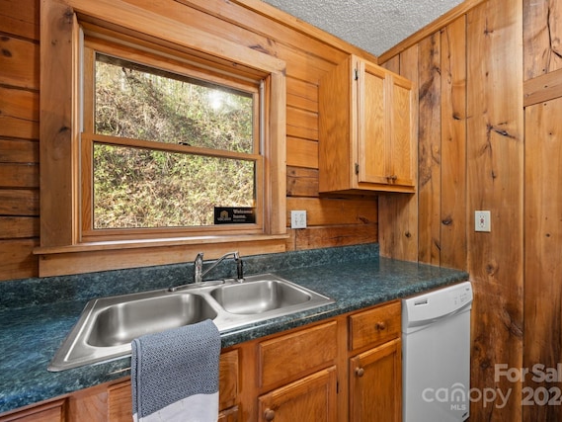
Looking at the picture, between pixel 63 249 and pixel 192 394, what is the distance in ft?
2.67

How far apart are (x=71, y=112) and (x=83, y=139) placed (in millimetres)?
139

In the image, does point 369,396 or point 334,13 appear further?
point 334,13

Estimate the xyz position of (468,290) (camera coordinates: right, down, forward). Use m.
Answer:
(1.06, 0.45, 1.44)

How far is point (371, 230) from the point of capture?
202cm

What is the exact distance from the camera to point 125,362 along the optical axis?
0.64 m

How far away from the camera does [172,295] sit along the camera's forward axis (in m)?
1.14

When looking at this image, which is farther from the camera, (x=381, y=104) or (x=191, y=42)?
(x=381, y=104)

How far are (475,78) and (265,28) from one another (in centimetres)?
128

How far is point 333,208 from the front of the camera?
182 cm

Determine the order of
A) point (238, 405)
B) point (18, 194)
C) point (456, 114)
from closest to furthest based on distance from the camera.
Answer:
1. point (238, 405)
2. point (18, 194)
3. point (456, 114)

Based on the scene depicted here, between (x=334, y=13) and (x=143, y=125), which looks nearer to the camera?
(x=143, y=125)

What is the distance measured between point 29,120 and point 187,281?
94cm

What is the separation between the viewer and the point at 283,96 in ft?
5.21

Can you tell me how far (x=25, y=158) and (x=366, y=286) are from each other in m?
1.58

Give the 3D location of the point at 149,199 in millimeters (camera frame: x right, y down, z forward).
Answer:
(-682, -61, 1322)

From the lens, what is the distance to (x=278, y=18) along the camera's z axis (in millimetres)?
1574

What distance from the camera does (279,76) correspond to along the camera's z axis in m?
1.58

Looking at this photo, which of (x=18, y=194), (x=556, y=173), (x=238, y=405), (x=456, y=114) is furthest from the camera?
(x=456, y=114)

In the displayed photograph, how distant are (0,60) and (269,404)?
1.64 meters

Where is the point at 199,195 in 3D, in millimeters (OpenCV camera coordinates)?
(-467, -90, 1450)

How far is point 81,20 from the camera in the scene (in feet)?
3.72

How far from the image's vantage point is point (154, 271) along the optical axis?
1.22m
